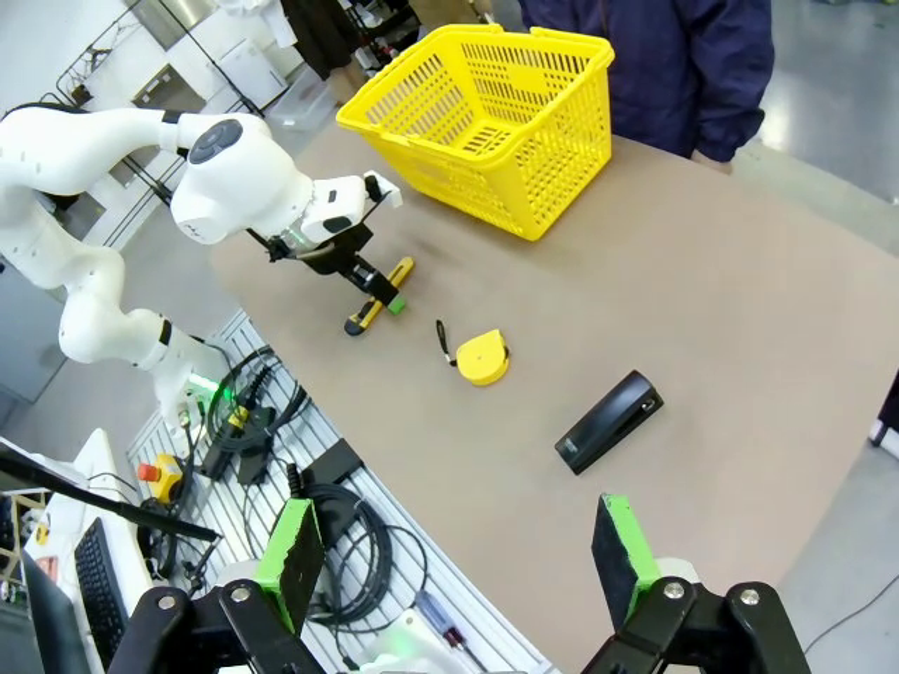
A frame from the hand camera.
the yellow basket near (485,106) or the black stapler near (608,421) in front - The black stapler.
length of the black stapler near (608,421) - 112 millimeters.
measured depth of the yellow tape measure near (485,357) - 591 millimeters.
